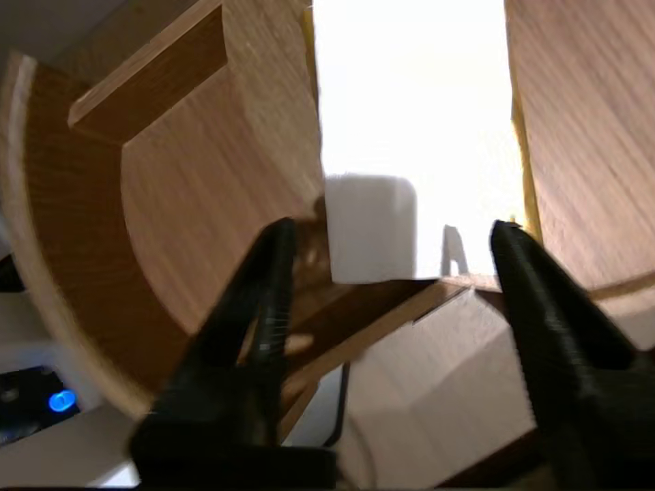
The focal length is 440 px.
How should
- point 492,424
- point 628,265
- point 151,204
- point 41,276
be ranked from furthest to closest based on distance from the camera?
1. point 492,424
2. point 151,204
3. point 41,276
4. point 628,265

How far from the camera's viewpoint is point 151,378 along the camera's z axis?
0.33 m

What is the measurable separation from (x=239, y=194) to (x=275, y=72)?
14.0 cm

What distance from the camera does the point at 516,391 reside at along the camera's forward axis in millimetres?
747

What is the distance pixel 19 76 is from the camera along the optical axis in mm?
321

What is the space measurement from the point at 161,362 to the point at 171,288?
0.08 meters

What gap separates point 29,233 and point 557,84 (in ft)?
1.18

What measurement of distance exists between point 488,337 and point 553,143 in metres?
0.58

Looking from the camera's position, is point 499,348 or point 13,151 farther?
point 499,348

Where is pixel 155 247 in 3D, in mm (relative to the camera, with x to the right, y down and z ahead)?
(-159, 3, 414)

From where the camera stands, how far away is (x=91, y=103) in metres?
0.34

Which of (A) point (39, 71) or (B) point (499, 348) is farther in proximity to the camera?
(B) point (499, 348)

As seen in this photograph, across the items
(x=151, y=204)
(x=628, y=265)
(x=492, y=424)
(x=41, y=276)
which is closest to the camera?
(x=628, y=265)

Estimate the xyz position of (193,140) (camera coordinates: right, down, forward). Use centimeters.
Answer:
(-12.1, -9.4, 40.4)

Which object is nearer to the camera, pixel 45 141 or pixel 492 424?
pixel 45 141

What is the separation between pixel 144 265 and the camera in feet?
1.36

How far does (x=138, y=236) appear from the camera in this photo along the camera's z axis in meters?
0.42

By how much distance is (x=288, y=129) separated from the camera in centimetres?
27.6

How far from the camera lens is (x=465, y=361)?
2.511ft

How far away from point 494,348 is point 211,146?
1.964ft

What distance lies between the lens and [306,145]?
27.3cm

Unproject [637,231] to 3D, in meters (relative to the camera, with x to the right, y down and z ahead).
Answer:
(0.173, -0.008, 0.237)

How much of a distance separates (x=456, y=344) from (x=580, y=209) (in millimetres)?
571
